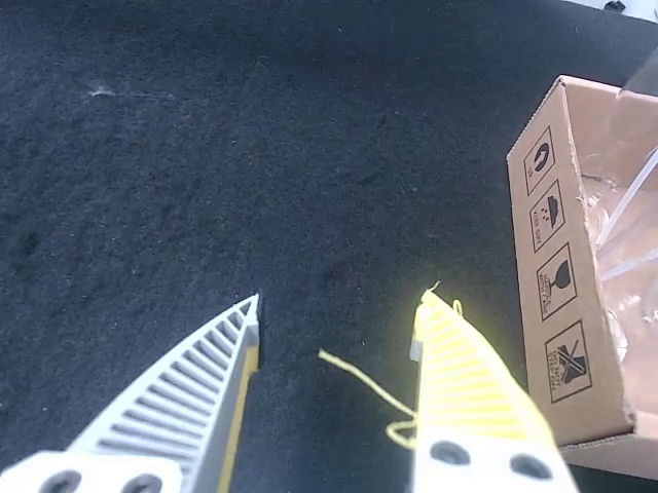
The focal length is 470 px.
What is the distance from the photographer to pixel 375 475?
0.16m

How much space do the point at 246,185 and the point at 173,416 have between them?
147 millimetres

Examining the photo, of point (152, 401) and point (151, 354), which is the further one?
point (151, 354)

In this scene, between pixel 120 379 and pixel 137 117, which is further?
pixel 137 117

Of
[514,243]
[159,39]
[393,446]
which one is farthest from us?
[159,39]

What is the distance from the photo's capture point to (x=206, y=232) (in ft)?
0.67

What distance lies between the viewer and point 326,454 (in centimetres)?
15.8

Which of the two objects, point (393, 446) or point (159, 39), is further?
point (159, 39)

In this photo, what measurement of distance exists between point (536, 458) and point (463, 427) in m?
0.01

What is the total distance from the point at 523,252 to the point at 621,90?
77mm

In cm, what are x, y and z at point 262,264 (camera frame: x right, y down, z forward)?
(-2.3, 1.0, 19.7)

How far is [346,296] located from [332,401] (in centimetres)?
4.3

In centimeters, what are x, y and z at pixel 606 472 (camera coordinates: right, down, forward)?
(10.0, 8.0, 16.1)

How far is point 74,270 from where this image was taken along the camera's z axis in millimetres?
186

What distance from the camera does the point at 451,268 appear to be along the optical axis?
0.21 metres

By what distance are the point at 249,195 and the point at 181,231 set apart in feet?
0.12

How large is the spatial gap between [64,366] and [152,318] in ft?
0.11

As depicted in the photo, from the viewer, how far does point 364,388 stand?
17.2 centimetres

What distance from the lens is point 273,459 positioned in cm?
15.5

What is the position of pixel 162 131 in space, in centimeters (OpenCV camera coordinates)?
(-7.7, -5.4, 23.4)

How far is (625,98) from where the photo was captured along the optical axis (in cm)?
19.1

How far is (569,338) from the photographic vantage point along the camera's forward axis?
158 mm

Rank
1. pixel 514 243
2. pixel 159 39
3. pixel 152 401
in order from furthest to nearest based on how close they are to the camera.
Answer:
pixel 159 39, pixel 514 243, pixel 152 401
